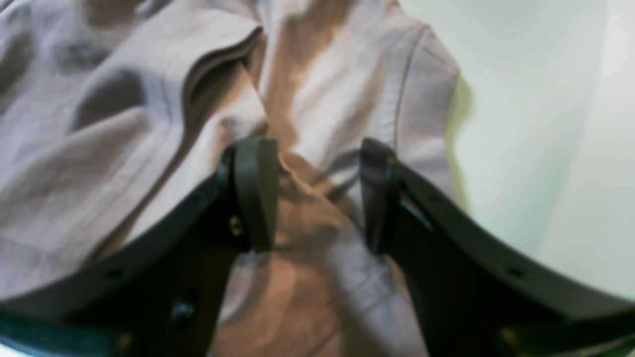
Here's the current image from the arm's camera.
Say the depth of the spot at pixel 598,146.
Options: 106 mm | 51 mm
Answer:
106 mm
How far off is the spot at pixel 477,177 from whoever took this picture?
Options: 236 mm | 158 mm | 352 mm | 106 mm
Answer:
106 mm
is the spot at pixel 618,15 closer than 200 mm to the camera
Options: No | Yes
Answer:
Yes
Is the spot at pixel 505,100 at less than 47 mm from the camera?
Options: Yes | No
Answer:
No
what depth is the spot at pixel 609,255 at
Options: 101 mm | 199 mm | 392 mm | 771 mm
Answer:
101 mm
depth from camera for the spot at pixel 580,239
Options: 11 mm | 23 mm | 49 mm | 102 mm
Answer:
102 mm
